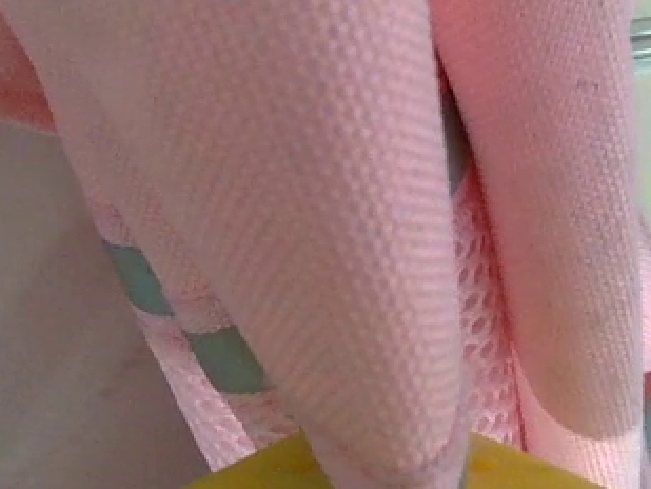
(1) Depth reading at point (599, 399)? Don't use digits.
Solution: nine centimetres
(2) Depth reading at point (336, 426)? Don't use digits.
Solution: six centimetres
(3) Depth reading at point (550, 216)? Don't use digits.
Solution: eight centimetres
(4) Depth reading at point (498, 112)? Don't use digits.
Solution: seven centimetres
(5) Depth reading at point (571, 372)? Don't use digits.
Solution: nine centimetres
